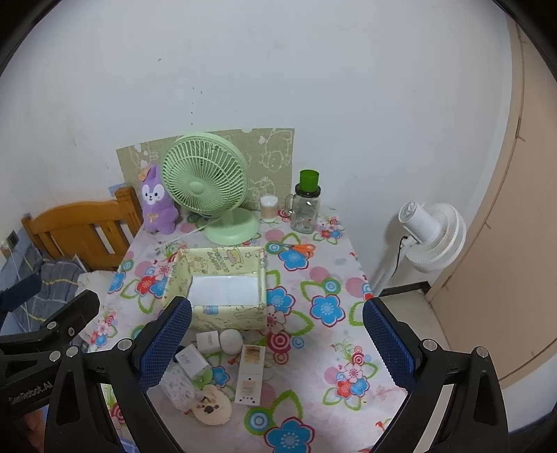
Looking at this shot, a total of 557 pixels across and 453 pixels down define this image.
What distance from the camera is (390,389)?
306 mm

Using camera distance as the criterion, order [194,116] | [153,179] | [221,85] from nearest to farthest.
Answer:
[221,85], [194,116], [153,179]

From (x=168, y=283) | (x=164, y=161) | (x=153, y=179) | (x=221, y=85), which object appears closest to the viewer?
(x=168, y=283)

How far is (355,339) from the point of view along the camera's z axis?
1.320ft

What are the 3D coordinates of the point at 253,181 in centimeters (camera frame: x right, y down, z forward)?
(-7.7, -19.1, 69.6)

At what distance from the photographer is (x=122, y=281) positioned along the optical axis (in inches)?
19.61

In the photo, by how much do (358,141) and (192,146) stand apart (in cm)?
51.7

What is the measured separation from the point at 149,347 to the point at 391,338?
4.00 inches

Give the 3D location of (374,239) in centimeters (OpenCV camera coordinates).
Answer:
(45.0, 0.3, 92.4)

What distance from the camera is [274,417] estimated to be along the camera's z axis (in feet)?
0.933

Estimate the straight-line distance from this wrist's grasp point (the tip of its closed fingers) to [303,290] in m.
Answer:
0.390

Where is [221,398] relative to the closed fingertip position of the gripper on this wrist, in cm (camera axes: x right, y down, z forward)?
(-10.3, 25.4, 17.2)

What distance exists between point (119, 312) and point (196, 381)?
0.935 ft

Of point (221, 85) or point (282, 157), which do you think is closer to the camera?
point (221, 85)

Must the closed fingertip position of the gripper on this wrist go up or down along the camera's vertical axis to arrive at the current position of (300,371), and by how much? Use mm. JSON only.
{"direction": "down", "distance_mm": 220}

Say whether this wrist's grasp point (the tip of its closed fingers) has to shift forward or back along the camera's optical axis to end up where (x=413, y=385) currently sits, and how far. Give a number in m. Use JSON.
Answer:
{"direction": "back", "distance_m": 0.076}

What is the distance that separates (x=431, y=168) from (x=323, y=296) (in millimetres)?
714

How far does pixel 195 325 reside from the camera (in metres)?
0.400

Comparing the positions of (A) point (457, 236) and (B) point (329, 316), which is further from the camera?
(A) point (457, 236)

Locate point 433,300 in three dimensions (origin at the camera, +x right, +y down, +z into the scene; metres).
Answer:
(1.121, 0.440, 1.188)

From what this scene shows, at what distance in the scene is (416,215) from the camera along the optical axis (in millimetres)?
631

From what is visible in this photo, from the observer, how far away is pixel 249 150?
24.54 inches

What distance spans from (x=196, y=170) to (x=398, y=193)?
0.756 metres

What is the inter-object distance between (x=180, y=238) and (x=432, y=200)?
42.05 inches

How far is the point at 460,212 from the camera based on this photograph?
85.4 centimetres

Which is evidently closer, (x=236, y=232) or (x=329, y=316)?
(x=329, y=316)

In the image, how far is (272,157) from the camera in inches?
25.45
